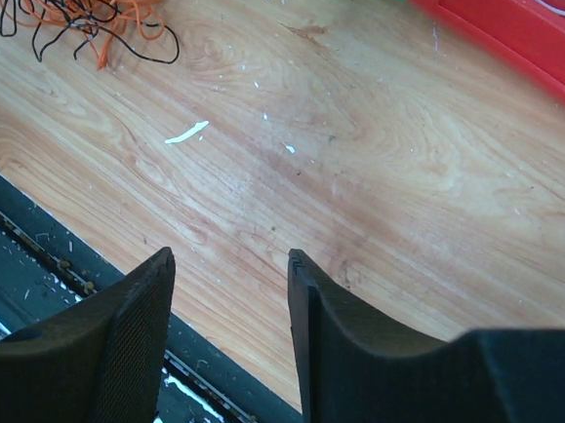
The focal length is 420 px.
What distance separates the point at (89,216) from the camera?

It's about 0.298m away.

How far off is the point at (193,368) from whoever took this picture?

It's about 0.290m away.

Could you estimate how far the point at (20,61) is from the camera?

Approximately 0.305m.

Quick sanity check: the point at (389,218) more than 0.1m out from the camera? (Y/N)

Y

